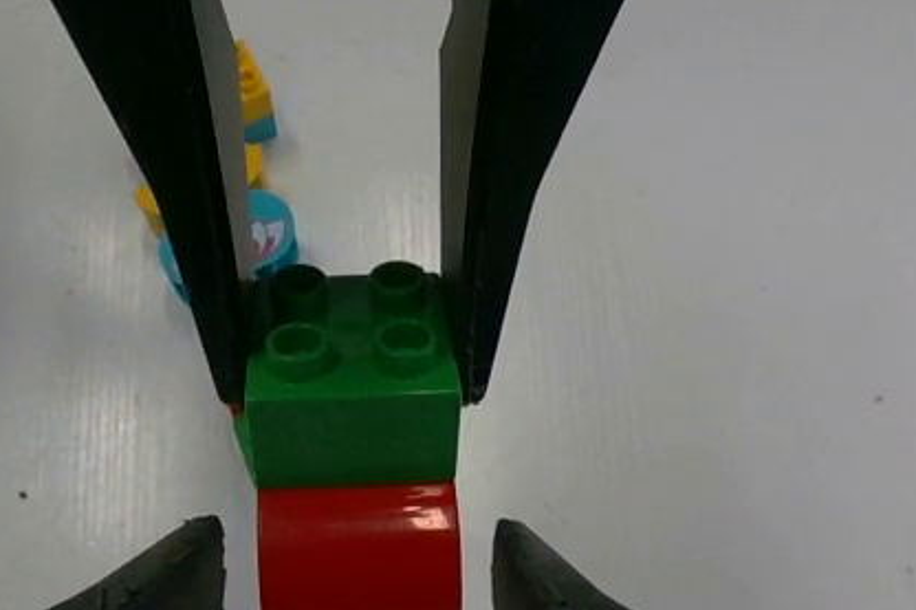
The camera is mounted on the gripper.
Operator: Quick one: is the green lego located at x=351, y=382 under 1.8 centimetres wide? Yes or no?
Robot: No
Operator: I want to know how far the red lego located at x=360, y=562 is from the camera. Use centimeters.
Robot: 13.2 centimetres
